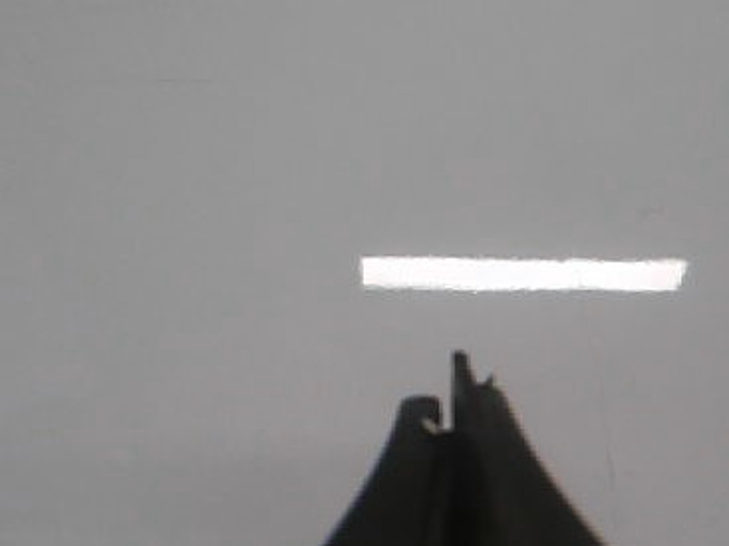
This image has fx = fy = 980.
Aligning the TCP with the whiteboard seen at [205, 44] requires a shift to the left.
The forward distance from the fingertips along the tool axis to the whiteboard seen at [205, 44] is 29 centimeters.
